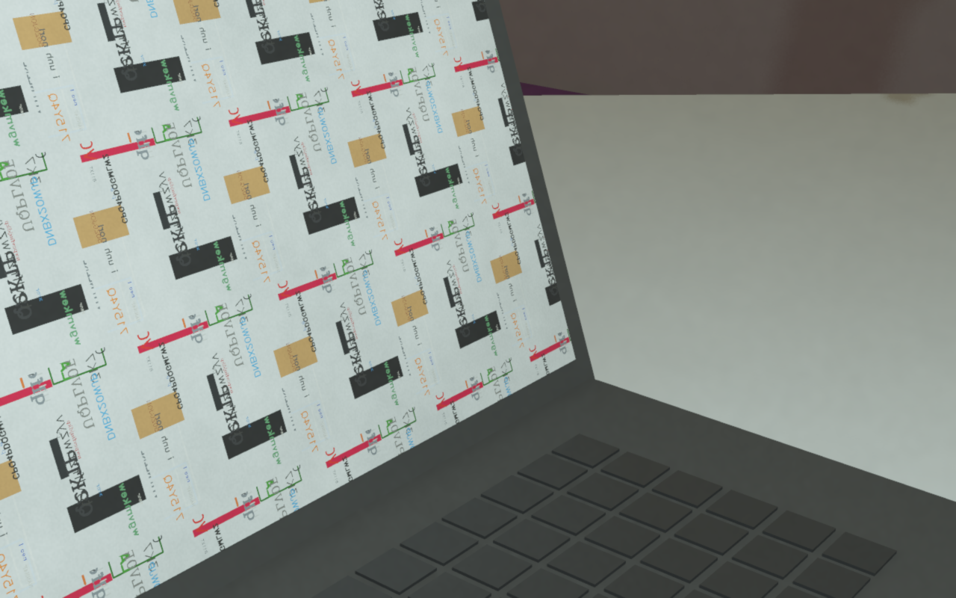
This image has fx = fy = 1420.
(1) Tell me how far it is between the point at (358,395) and the point at (250,549). Give it in inches. Tell me briefly.
Solution: 2.4 inches or so.
(2) Which is closer to the camera if you compare the point at (628,497) and the point at (695,405)? Tell me briefly.
Solution: It's the point at (628,497).
(3) Given the point at (358,395) and the point at (86,87), return the one closer to the camera. Tell me briefly.
Solution: The point at (86,87) sits closer.
